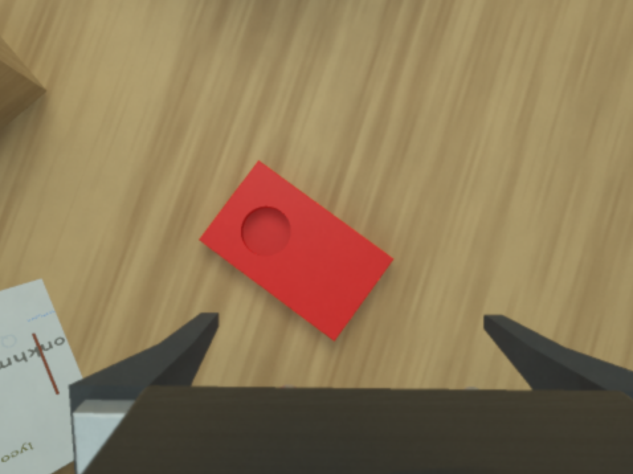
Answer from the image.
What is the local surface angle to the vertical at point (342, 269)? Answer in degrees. roughly 90 deg
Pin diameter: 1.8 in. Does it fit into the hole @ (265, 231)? nope
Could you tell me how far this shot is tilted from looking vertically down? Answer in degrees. roughly 3 deg
